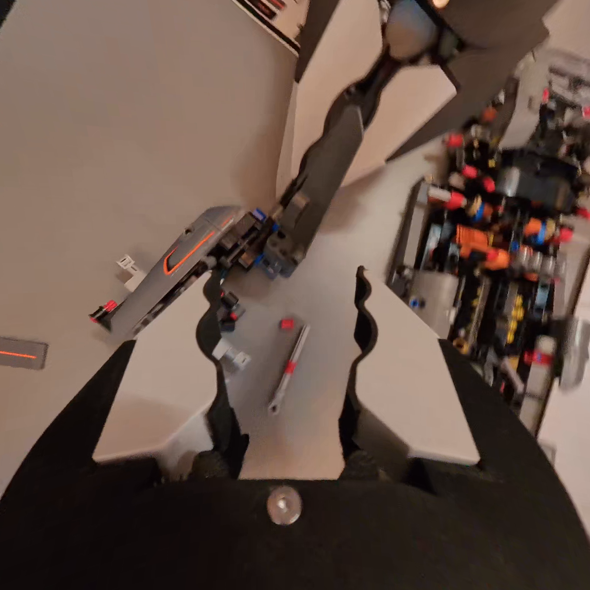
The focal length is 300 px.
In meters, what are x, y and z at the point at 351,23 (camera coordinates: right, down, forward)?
(0.024, -0.114, 0.127)

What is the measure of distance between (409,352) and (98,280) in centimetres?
20.0

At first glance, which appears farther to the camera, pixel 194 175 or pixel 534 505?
pixel 194 175

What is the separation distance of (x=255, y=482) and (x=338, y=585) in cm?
1.9

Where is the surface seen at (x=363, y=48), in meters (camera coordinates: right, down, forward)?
(0.030, -0.107, 0.131)

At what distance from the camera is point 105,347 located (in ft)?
0.634

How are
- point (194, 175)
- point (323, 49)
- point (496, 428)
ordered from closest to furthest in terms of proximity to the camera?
1. point (496, 428)
2. point (323, 49)
3. point (194, 175)

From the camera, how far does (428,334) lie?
0.308 ft

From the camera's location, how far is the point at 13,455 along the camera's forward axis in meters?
0.181

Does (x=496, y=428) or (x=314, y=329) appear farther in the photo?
(x=314, y=329)

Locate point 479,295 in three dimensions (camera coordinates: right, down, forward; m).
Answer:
(0.115, 0.000, 0.188)

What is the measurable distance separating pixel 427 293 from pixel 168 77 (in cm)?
23.1

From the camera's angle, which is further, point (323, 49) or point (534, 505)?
point (323, 49)

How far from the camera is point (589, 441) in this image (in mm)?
221

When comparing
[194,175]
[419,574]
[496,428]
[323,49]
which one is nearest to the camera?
[419,574]

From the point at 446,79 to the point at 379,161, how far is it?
4.1cm

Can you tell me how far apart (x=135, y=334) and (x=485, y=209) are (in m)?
0.234

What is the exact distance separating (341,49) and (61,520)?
17.9 centimetres

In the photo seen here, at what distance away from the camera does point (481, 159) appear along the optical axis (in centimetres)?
20.3

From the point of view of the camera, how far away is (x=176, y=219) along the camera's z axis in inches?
8.09

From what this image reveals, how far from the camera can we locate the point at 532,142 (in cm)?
20.2

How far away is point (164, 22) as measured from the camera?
0.215m

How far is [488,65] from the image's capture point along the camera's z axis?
0.421 feet
